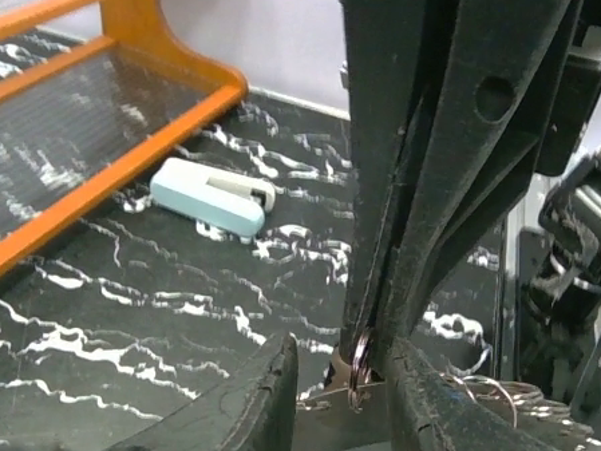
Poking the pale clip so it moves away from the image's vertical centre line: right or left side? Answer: right
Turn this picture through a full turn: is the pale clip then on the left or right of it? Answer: left
